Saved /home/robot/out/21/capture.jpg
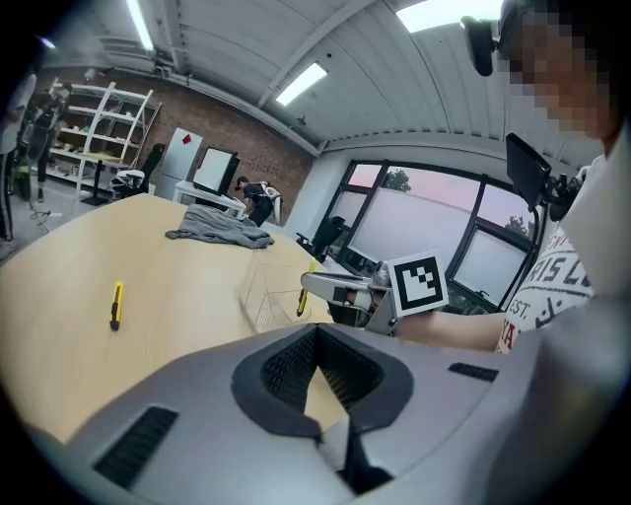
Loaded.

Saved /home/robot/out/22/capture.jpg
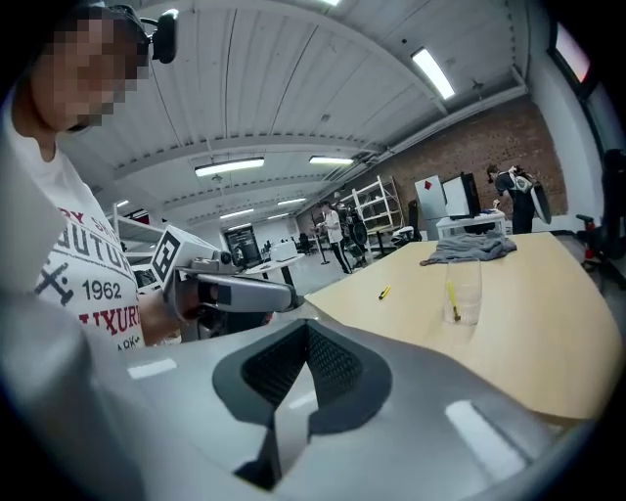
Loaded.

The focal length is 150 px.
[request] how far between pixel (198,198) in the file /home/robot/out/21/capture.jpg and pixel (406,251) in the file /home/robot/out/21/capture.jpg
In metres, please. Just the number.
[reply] 3.7
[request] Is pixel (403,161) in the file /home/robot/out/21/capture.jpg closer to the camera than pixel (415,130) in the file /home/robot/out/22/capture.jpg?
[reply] Yes
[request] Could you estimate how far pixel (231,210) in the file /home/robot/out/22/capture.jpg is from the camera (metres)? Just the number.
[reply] 4.7
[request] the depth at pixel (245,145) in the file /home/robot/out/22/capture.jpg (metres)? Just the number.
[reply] 2.1
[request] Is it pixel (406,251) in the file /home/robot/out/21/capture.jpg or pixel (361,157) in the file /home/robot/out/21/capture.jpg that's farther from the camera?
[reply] pixel (361,157) in the file /home/robot/out/21/capture.jpg
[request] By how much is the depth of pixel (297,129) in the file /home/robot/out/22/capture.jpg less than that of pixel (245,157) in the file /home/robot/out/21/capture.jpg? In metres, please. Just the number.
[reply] 0.6
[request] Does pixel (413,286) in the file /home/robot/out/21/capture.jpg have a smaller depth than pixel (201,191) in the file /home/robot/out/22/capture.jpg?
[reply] Yes
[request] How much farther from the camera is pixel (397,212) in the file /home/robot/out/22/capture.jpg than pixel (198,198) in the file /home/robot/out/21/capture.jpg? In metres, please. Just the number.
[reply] 1.6
